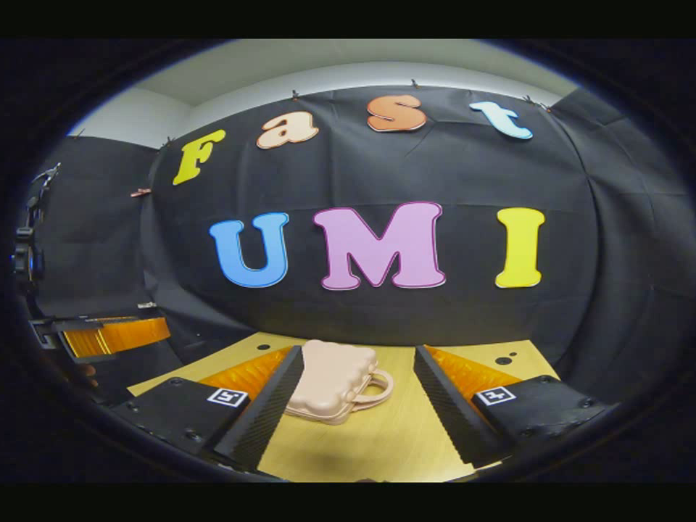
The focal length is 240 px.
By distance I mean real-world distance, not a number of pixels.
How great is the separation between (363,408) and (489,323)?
1.584ft

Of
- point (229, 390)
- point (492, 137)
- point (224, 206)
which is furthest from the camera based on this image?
point (224, 206)

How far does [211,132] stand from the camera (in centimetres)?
74.9

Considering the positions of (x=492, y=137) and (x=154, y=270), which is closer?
(x=492, y=137)

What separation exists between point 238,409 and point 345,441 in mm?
444

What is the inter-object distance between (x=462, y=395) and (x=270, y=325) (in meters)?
0.842

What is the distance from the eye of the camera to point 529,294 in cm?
56.2

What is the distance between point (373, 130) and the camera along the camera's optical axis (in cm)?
63.8

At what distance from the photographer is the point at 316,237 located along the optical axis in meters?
0.715

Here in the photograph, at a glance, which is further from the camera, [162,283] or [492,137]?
[162,283]

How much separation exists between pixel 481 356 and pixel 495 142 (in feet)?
2.591

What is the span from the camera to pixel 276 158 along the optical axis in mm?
713

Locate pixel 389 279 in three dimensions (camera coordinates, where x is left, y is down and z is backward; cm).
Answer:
(-12.3, 6.2, -67.5)

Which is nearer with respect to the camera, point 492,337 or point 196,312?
point 492,337

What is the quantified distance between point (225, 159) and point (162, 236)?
0.479 meters

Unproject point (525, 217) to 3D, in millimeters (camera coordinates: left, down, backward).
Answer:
(-536, -156, -542)

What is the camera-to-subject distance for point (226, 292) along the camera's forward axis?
2.620 feet

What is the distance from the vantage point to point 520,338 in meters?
0.589

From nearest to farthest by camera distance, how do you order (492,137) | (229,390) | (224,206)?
(229,390), (492,137), (224,206)

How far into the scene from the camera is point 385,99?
626mm

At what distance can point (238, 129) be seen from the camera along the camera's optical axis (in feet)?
2.390

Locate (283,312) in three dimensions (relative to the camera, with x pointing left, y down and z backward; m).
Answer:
(0.229, 0.208, -0.785)

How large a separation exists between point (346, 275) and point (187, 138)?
3.485ft
